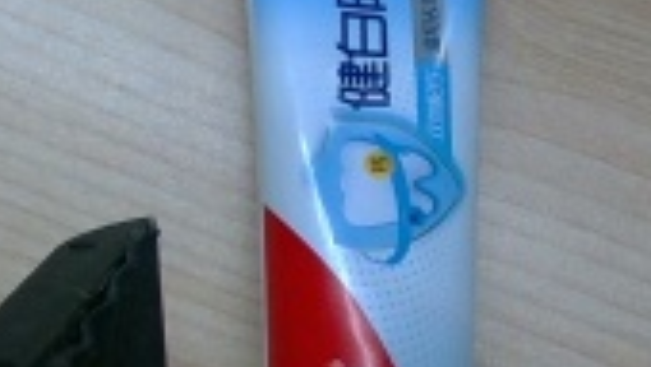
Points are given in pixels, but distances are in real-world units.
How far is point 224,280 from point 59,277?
90 mm

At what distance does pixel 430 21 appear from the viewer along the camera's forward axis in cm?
17.0

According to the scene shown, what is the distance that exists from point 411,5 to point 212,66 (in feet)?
0.15

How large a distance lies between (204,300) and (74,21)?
0.07m

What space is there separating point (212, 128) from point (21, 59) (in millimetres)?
42

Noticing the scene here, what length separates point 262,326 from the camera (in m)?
0.17

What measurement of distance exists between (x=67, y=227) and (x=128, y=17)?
0.153 ft

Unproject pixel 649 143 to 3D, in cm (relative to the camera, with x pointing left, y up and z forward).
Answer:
(-7.5, 0.9, 18.9)

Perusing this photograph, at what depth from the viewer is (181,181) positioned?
177 mm

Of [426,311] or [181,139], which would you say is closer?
[426,311]

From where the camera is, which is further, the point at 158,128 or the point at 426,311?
the point at 158,128

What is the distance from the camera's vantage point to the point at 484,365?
0.581 ft

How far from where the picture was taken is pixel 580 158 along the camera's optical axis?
18.7 centimetres

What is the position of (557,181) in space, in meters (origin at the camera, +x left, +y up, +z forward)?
(-0.052, 0.000, 0.186)

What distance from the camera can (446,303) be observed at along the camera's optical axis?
6.13 inches

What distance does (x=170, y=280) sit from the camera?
0.17 meters

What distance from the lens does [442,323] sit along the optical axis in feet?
0.51

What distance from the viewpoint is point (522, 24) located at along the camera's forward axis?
0.625 feet

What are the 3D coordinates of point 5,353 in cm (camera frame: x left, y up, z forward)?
(2.7, -1.4, 7.0)

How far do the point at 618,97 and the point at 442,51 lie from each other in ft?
0.16
